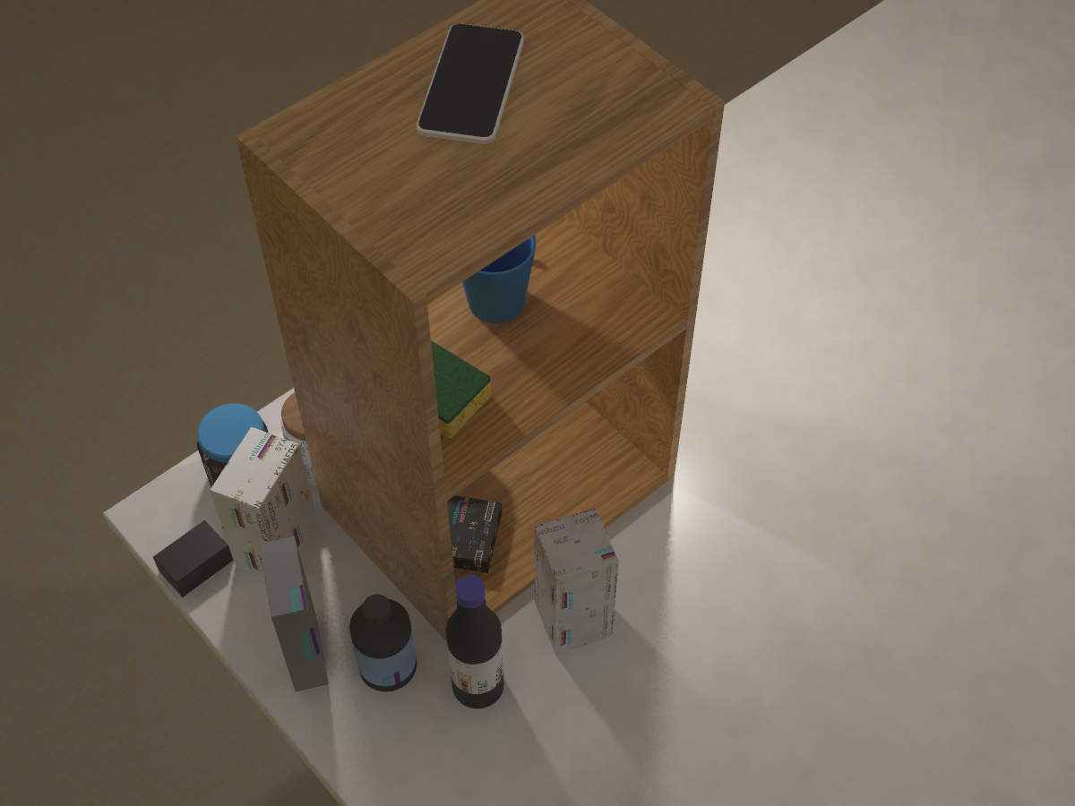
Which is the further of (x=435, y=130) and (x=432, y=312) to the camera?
(x=432, y=312)

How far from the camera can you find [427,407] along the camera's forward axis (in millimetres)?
1322

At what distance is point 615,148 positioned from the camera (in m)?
1.30

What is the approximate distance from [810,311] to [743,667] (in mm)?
550

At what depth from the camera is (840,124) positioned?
221.9cm

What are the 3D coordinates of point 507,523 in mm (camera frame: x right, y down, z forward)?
(-37, 148, 1793)

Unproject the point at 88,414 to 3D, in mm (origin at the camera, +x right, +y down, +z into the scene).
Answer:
(-837, 21, 2723)

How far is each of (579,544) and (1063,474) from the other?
67.7 cm

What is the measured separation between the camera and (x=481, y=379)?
4.912 feet

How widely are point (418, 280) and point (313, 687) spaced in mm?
652

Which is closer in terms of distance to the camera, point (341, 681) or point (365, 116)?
point (365, 116)

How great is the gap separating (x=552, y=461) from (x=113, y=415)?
119.3 centimetres

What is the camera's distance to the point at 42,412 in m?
2.73

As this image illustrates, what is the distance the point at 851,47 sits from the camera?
232.2 centimetres

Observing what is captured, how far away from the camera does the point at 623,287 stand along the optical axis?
1612mm

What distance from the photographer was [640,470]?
1838 mm

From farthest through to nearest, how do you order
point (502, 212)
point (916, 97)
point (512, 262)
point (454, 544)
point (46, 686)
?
1. point (46, 686)
2. point (916, 97)
3. point (454, 544)
4. point (512, 262)
5. point (502, 212)

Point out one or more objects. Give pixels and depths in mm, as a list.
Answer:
- bottle [383, 643]: 1594 mm
